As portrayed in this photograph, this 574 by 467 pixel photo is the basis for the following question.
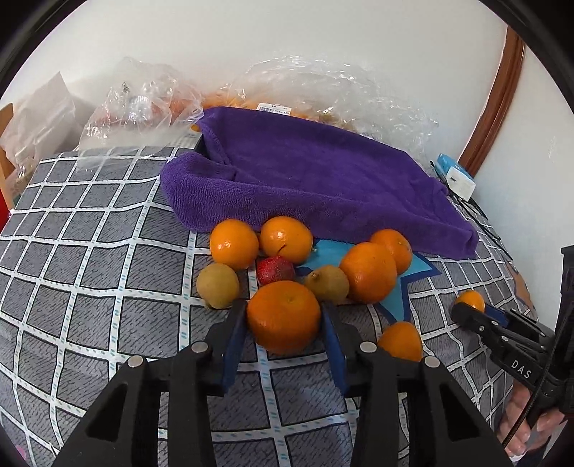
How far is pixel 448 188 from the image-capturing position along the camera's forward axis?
0.38 meters

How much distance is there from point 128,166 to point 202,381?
0.723ft

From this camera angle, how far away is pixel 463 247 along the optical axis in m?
0.21

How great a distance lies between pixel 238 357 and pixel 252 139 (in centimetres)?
26.1

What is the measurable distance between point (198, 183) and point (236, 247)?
0.05 metres

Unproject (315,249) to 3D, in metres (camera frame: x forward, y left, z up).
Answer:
(0.168, -0.024, -0.001)

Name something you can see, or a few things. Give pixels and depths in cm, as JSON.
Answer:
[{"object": "large orange", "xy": [283, 316], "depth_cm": 9.8}, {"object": "checked bedspread", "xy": [108, 258], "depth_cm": 11.7}]

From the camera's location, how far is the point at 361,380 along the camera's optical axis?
62 mm

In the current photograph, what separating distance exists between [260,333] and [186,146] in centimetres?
22.5

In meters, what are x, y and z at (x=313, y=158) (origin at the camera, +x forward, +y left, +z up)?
(0.265, -0.038, 0.116)

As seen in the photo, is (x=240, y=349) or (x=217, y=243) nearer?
(x=240, y=349)

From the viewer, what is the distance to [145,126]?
20.4cm

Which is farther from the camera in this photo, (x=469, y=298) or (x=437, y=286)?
(x=437, y=286)

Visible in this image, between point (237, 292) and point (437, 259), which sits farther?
point (437, 259)

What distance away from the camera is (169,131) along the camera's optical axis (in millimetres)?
213

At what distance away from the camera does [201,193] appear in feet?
0.43

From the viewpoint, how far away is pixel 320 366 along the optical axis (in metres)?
0.11

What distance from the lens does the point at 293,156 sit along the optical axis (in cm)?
25.6
